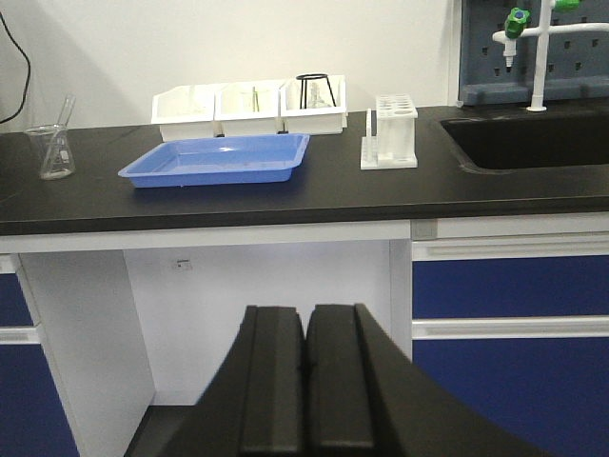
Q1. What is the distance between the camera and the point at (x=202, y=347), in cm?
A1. 128.0cm from the camera.

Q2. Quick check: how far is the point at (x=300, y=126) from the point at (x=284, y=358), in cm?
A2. I get 106.0cm.

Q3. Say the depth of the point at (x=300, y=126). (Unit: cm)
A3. Depth: 112.5cm.

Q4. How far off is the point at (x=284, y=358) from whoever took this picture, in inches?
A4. Its depth is about 3.6in.

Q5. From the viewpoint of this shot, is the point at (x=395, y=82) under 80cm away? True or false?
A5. False

